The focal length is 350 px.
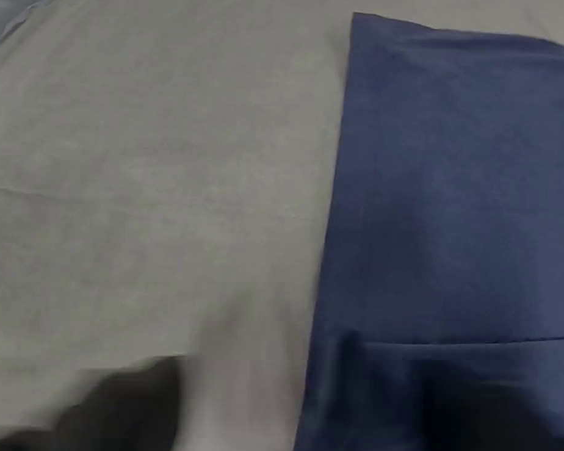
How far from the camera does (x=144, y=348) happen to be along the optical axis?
141mm

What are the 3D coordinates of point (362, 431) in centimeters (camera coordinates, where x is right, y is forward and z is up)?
(2.8, 10.9, -7.4)

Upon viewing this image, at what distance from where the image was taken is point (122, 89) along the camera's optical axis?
0.831ft

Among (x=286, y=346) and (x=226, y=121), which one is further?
(x=226, y=121)

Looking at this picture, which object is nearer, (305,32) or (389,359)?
(389,359)

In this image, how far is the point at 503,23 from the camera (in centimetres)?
22.4

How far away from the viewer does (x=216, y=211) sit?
0.559 ft

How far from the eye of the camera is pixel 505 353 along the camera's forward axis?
11.1 cm

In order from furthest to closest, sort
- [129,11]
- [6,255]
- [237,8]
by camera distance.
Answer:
1. [129,11]
2. [237,8]
3. [6,255]

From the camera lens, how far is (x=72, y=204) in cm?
19.5

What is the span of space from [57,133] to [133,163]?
4.22 inches

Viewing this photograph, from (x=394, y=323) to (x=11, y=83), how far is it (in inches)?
19.70

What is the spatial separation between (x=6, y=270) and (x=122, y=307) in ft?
0.347

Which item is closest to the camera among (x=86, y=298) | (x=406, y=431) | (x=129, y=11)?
(x=406, y=431)

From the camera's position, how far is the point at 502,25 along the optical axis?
0.222 metres

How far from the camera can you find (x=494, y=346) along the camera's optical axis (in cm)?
11.3

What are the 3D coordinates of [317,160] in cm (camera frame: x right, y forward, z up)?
(1.8, 17.5, 3.3)

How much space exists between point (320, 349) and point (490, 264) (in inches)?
3.14

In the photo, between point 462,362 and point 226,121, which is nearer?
point 462,362

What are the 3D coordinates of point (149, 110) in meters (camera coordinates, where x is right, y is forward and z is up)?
(-0.096, 0.228, 0.080)

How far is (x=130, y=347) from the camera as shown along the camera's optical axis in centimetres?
14.2

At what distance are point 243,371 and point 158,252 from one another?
72 mm

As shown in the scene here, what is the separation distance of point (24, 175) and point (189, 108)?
0.479 ft
